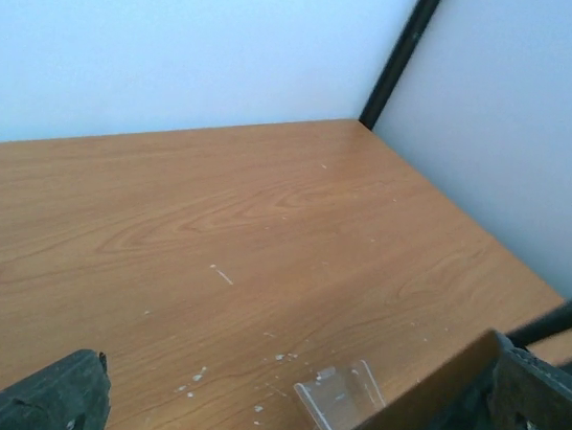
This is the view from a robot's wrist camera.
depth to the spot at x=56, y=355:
331 millimetres
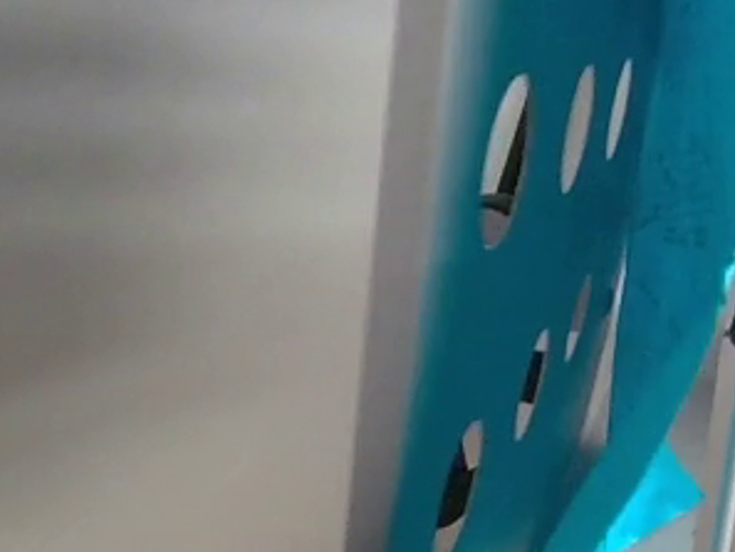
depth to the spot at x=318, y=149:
713 millimetres
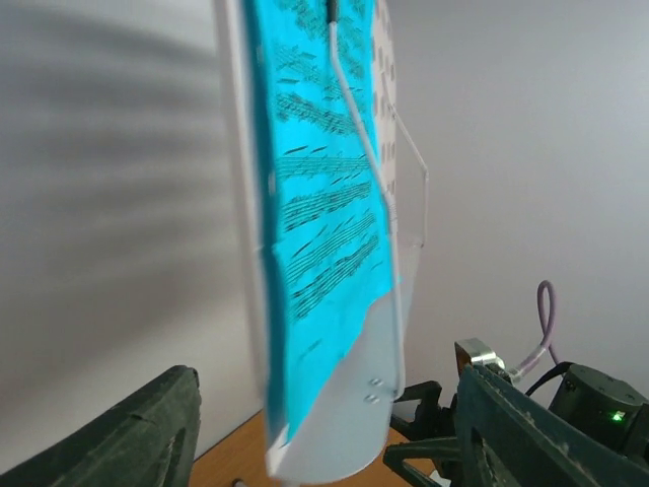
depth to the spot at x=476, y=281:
830 millimetres
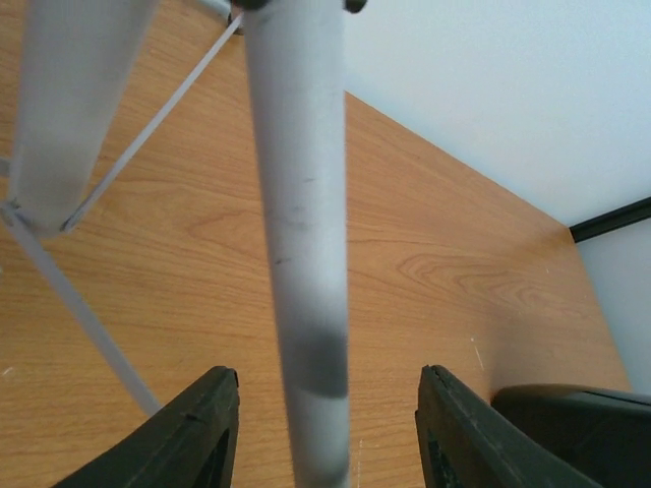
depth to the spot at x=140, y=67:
263 millimetres
